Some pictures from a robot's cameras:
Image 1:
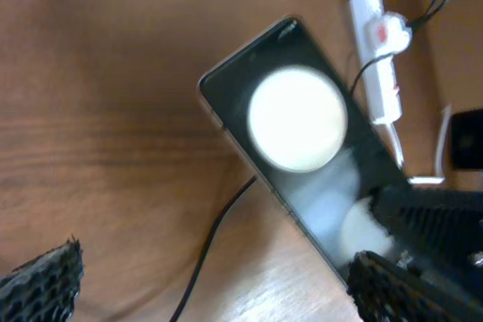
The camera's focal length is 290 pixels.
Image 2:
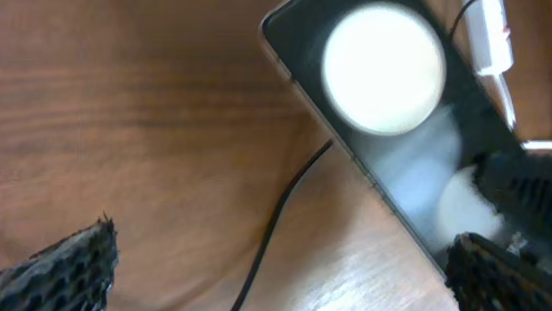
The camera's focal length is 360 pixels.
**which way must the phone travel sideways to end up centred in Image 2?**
left

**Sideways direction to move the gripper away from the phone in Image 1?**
left

